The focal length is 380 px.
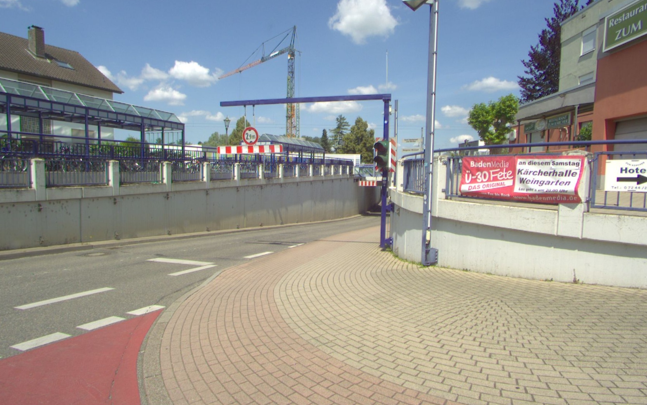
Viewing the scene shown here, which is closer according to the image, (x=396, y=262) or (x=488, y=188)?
(x=488, y=188)

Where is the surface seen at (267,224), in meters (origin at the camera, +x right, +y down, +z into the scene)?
(-3.52, 1.29, 23.53)

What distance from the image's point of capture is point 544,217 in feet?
19.1

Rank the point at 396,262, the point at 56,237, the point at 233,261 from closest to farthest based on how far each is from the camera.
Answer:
1. the point at 396,262
2. the point at 233,261
3. the point at 56,237

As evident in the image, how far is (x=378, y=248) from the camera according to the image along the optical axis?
1289cm

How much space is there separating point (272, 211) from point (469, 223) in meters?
18.1

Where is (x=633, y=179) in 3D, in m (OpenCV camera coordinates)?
(4.03, -0.29, 5.17)

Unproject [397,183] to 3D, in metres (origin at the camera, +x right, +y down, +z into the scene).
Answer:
(1.96, -0.49, 10.24)

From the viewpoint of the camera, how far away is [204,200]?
17.8m

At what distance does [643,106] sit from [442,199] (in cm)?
732

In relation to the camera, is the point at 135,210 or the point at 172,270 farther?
the point at 135,210

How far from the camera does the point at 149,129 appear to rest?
2057 centimetres

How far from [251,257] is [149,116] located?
11.8m

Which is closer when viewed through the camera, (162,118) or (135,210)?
(135,210)

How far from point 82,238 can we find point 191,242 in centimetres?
366

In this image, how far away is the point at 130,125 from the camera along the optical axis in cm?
1991

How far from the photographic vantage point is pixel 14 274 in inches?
300

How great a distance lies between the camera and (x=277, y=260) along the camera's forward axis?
958 cm

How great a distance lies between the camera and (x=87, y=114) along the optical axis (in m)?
14.6

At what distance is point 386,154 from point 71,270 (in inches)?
337

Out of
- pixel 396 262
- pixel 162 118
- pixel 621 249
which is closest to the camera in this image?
pixel 621 249

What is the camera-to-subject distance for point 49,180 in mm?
11111

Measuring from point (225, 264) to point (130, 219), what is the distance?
6.35m
